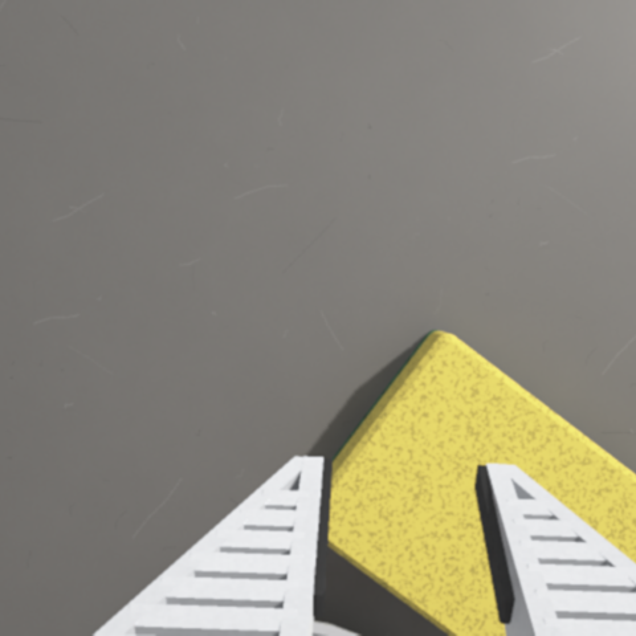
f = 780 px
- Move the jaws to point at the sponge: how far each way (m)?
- 0.014 meters right; 0.077 meters down
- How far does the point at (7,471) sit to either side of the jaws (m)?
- 0.124 meters left
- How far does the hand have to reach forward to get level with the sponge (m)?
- ~0.081 meters
